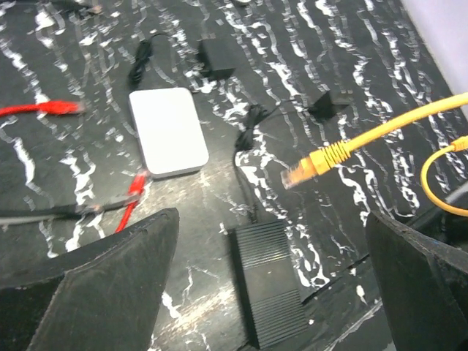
Relative to the jaws, the side-to-side position of the flat black switch at [268, 281] is 0.007 meters left.
To center on the white-grey box at [167, 131], the arm must translate left.
The approach depth from the fingertips to the white-grey box at [167, 131] is about 0.199 meters.
